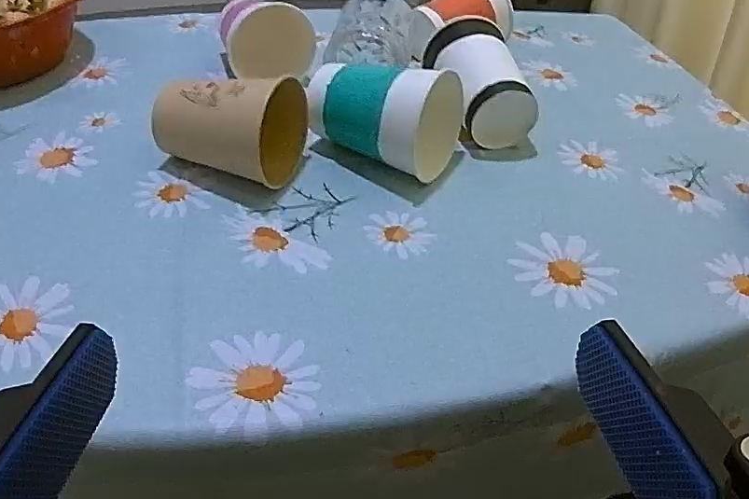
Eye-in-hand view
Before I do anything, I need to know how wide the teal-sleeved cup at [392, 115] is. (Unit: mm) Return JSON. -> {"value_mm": 61}
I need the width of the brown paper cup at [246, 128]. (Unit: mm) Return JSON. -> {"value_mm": 56}
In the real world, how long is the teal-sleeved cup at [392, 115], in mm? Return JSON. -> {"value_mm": 102}
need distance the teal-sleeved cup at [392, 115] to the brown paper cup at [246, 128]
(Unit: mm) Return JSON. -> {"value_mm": 89}
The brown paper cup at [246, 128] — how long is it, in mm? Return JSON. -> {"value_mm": 102}
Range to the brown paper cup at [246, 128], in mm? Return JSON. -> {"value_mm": 328}
